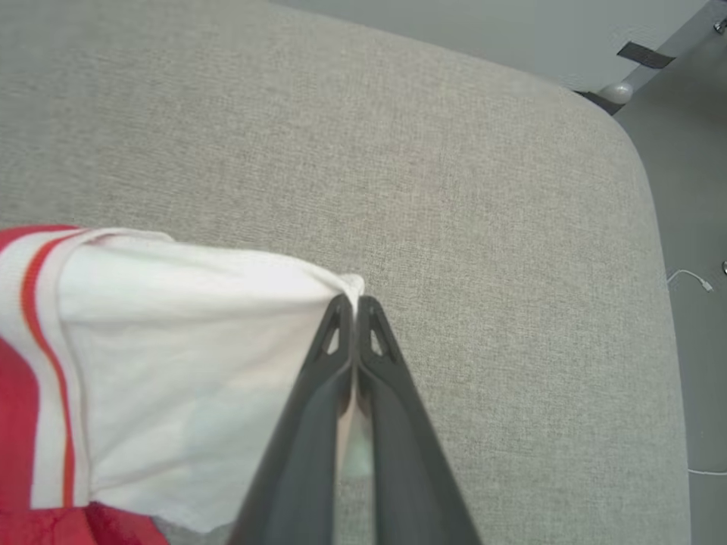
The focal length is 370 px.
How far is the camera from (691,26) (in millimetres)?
410

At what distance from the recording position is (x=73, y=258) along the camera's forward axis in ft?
0.355

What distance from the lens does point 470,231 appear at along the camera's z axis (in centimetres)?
22.5

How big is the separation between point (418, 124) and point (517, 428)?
0.189m

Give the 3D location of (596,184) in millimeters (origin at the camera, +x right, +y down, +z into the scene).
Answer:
(165, -63, 272)

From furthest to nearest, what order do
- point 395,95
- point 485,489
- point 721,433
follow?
point 721,433 > point 395,95 > point 485,489

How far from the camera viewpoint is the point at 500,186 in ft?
0.797

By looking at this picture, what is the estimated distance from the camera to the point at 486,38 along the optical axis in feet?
1.511

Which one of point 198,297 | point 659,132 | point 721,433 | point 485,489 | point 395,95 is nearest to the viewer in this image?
point 198,297

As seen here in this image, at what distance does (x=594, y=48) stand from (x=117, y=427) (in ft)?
1.935

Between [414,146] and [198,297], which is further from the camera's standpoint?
[414,146]

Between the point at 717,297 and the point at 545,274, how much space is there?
0.800 m

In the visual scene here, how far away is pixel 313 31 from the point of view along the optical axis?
0.257 metres

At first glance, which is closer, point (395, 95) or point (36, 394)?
point (36, 394)

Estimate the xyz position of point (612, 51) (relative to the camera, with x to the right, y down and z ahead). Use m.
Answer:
(0.300, -0.267, 0.454)

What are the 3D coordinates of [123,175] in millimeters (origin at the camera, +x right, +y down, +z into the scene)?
(-123, -50, 182)

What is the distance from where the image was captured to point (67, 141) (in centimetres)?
18.0

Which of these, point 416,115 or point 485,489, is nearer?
point 485,489

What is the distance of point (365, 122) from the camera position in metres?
0.232

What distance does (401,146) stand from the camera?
0.763 ft

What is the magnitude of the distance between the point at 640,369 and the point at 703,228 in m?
0.817

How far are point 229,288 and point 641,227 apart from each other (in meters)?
0.296

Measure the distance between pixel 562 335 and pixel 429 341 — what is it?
86 millimetres
